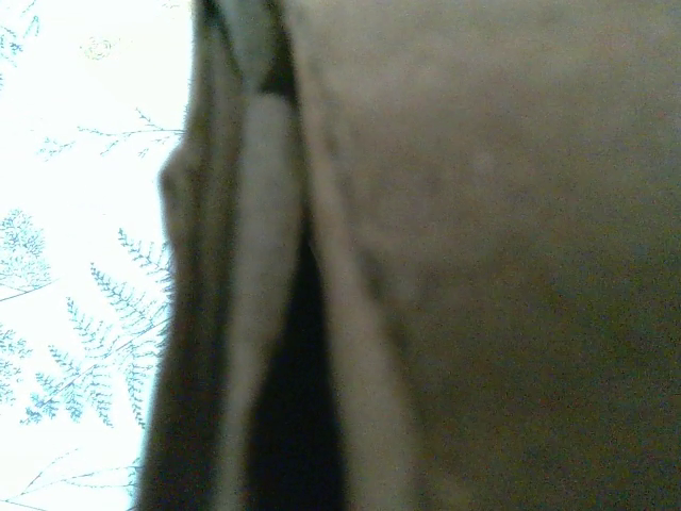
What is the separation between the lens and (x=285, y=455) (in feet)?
0.512

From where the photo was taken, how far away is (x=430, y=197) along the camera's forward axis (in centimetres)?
18.7

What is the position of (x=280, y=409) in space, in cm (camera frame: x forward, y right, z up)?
(16.4, -2.5, -6.1)

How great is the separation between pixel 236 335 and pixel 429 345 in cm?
8.0

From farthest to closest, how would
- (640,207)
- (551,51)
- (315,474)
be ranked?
(551,51), (640,207), (315,474)

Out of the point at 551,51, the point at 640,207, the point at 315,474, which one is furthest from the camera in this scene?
the point at 551,51

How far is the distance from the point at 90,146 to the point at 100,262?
2.49 inches

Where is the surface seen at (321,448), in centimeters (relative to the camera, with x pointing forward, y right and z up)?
(15.6, -0.8, -7.3)

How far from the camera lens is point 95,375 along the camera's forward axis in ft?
0.570

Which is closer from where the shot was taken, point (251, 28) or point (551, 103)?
point (551, 103)

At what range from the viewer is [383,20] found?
0.219m

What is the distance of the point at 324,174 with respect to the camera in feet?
0.638

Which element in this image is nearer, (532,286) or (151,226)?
(532,286)

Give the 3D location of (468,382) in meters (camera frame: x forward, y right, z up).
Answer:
(0.163, 0.049, -0.050)

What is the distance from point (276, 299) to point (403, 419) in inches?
2.81

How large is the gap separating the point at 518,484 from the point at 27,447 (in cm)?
19.3

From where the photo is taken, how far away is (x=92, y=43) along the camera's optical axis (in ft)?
0.743

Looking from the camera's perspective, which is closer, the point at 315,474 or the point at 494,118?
the point at 315,474

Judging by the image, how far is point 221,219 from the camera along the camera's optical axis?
19.4cm

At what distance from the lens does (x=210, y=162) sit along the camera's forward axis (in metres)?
0.203

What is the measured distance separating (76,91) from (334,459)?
0.735 ft

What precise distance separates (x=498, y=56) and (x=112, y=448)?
9.84 inches

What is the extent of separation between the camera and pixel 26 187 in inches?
7.99
